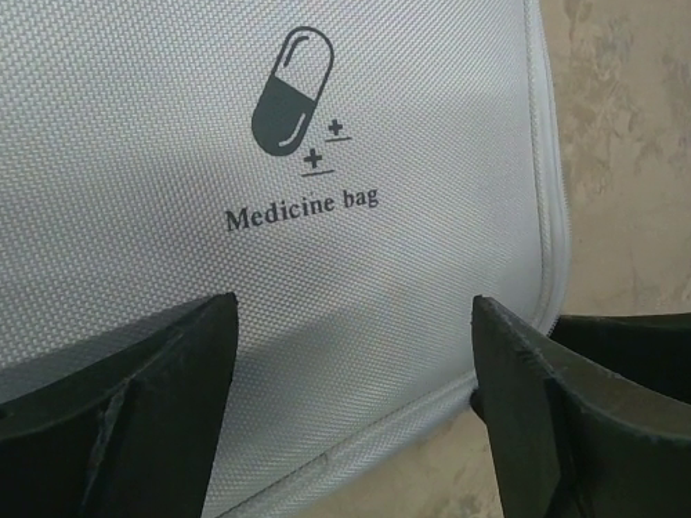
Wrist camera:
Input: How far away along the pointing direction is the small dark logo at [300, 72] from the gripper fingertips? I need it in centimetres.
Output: about 5.7 centimetres
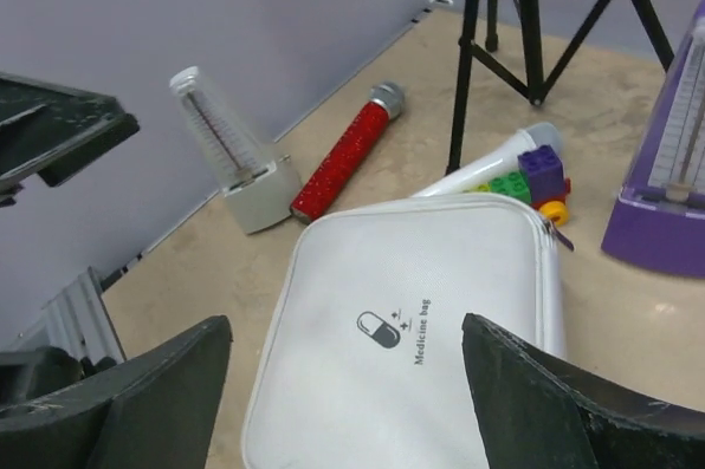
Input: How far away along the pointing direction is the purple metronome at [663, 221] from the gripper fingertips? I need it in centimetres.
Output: about 17.9 centimetres
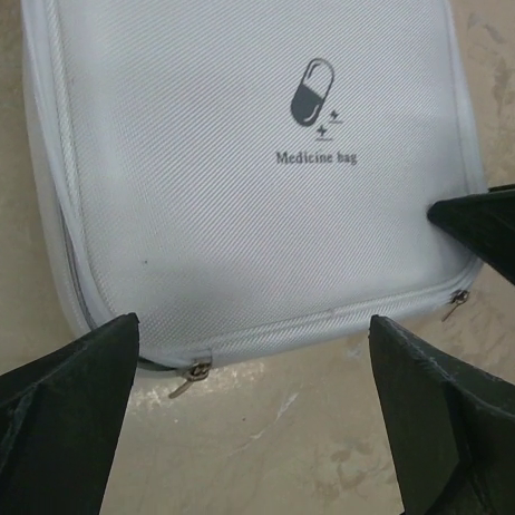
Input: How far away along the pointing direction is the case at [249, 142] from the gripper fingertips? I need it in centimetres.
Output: about 9.6 centimetres
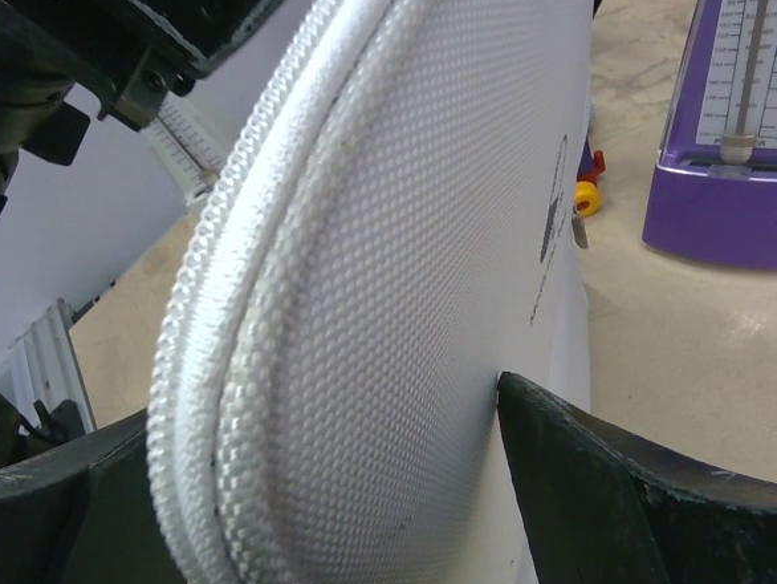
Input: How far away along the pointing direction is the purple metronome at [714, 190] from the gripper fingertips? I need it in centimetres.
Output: about 16.4 centimetres
